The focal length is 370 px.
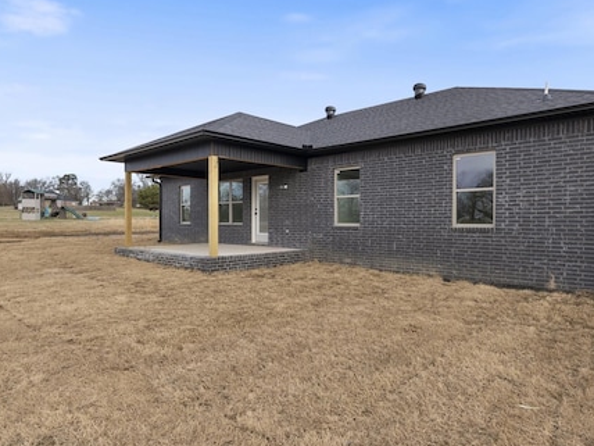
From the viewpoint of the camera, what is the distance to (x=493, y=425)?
87.9 inches

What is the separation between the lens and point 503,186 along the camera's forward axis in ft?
21.6

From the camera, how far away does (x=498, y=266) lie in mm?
6609

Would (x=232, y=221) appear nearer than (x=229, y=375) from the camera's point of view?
No

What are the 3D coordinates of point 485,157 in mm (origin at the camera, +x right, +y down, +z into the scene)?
(3793, -1315, 6934)

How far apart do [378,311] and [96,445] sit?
144 inches

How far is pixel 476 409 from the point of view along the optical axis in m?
2.44

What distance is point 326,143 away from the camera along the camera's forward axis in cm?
993

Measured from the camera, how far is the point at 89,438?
2.33 m

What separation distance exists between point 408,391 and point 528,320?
284 centimetres

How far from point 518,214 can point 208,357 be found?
19.1ft

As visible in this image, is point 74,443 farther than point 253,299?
No

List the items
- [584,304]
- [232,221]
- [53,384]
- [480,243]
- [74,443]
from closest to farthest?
[74,443]
[53,384]
[584,304]
[480,243]
[232,221]

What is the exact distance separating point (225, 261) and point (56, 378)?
5.55m

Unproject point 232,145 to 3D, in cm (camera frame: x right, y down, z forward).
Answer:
(-152, -191, 924)

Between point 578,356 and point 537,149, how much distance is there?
4209 millimetres

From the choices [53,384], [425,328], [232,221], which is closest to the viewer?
[53,384]

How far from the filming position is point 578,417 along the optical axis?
2267 mm

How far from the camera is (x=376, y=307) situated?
5310mm

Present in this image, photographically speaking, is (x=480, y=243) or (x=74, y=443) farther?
(x=480, y=243)

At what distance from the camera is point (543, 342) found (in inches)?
147

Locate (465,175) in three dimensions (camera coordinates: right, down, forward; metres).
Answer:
(3.53, -0.99, 7.23)

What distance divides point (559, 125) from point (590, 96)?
75 centimetres
